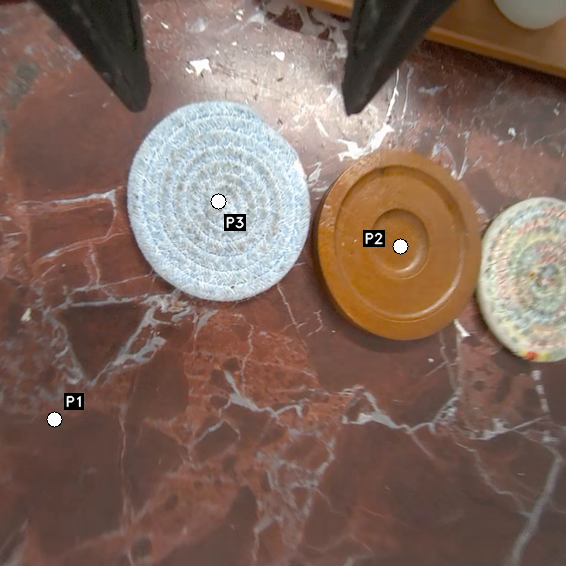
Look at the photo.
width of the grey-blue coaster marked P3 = 4.2 inches
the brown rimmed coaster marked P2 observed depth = 7.9 inches
